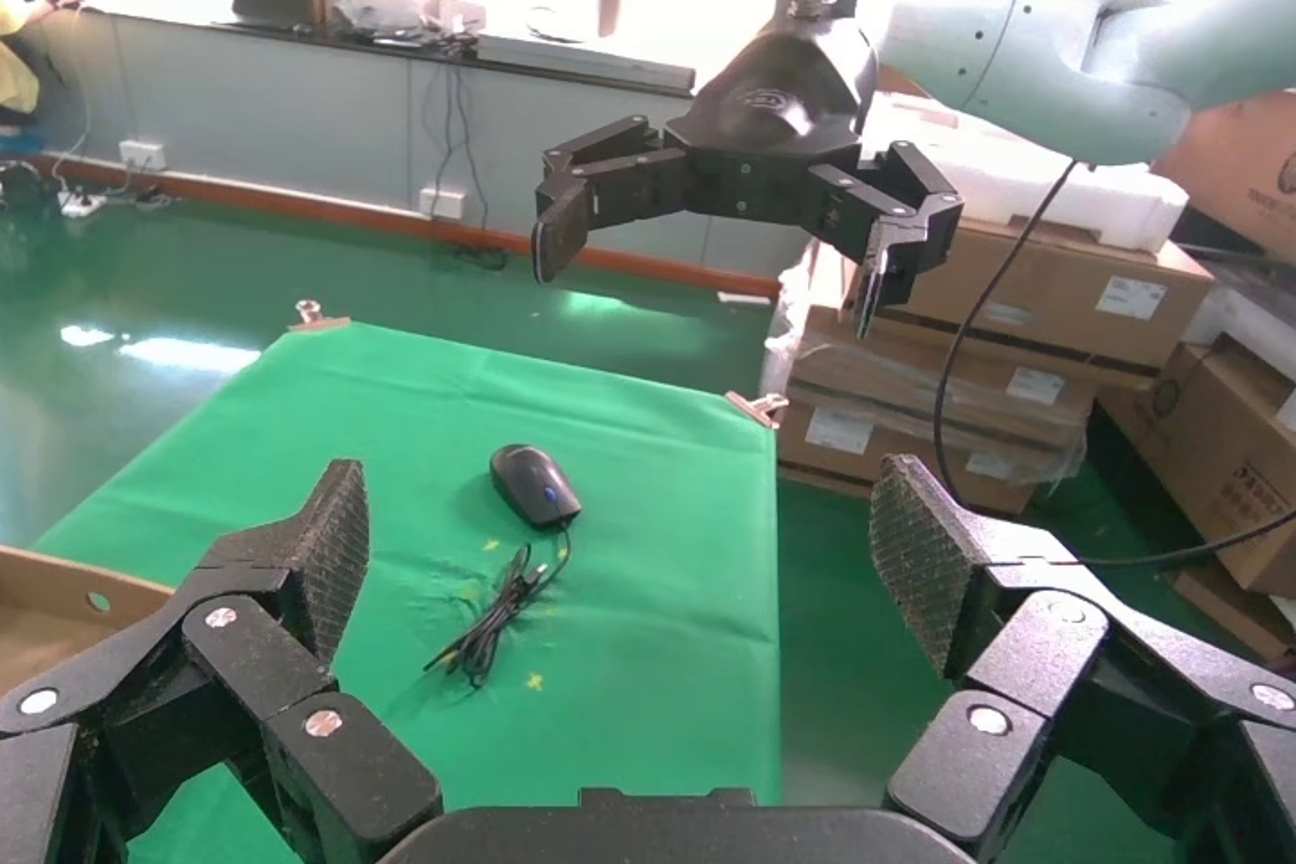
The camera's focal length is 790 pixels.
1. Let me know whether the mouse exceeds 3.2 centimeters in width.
Yes
